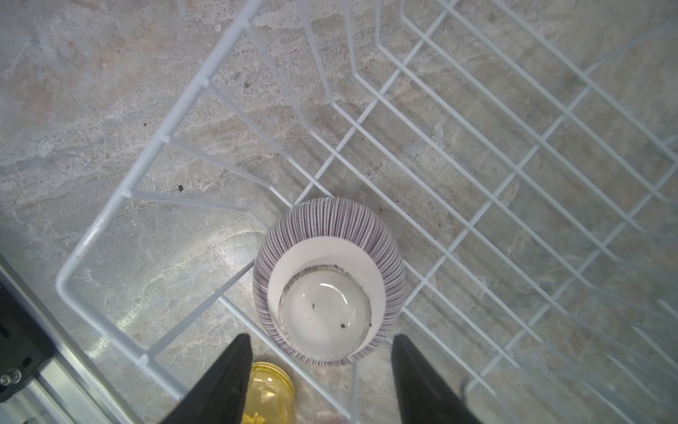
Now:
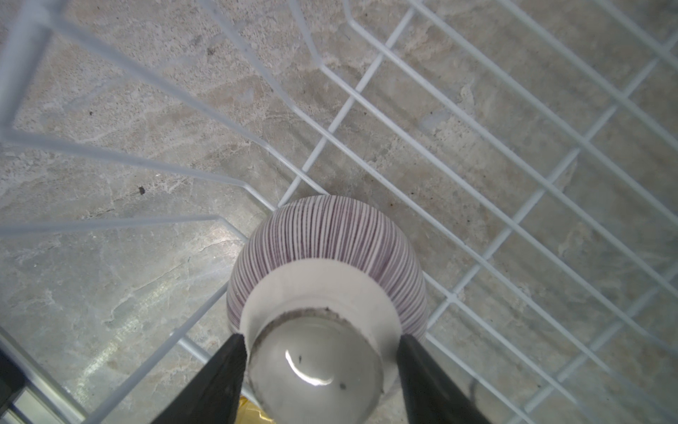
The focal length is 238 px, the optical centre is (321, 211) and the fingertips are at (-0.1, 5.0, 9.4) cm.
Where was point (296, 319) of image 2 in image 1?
[314, 272]
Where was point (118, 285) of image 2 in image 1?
[151, 266]
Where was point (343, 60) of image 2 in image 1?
[348, 99]
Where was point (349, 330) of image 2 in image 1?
[349, 280]
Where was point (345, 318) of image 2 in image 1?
[347, 272]
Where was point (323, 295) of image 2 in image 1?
[332, 259]
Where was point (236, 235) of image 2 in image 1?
[257, 227]
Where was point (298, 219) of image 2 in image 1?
[313, 210]
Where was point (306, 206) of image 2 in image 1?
[318, 203]
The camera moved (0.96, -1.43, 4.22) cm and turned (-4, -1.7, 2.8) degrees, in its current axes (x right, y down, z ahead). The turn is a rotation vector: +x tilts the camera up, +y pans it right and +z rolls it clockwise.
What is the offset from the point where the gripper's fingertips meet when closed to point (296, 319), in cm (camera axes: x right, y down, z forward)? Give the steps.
In image 1: (314, 272)
Lens distortion: small
With the camera's turn undone = (314, 272) rotated by (4, 1.7, -2.8) degrees = (324, 255)
Parallax in y = 255 - 319 = -64 px
Pixels from centre = 255 - 211 = 44 px
Depth = (focal length * move down - pixels from centre * move ahead) / parallax = (238 * (-1.43) - 44 * 4.22) / (-64) = (-340.34 - 185.68) / (-64) = -526.02 / (-64) = 8.2 cm
Right of the camera ~ -0.9 cm
Down from the camera ~ 3.5 cm
Offset = (right, down, depth) - fingertips = (-0.9, 3.5, 8.2) - (-0.1, 5.0, 9.4) = (-0.8, -1.5, -1.2) cm
If I closed now, would that point be between the fingertips? no
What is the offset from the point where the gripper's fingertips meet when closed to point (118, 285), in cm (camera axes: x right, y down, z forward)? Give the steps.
In image 1: (151, 266)
Lens distortion: small
With the camera's turn undone = (151, 266) rotated by (4, 1.7, -2.8) degrees = (166, 256)
Parallax in x = 166 - 118 = 48 px
Pixels from centre = 166 - 321 = -155 px
Depth = (focal length * move right - pixels from centre * move ahead) / parallax = (238 * 0.96 - (-155) * 4.22) / 48 = (228.48 - (-654.1)) / 48 = 882.58 / 48 = 18.4 cm
Right of the camera ~ -15.6 cm
Down from the camera ~ 5.3 cm
Offset = (right, down, depth) - fingertips = (-15.6, 5.3, 18.4) - (-0.1, 5.0, 9.4) = (-15.5, 0.3, 9.0) cm
If I closed now, would that point be between the fingertips? no
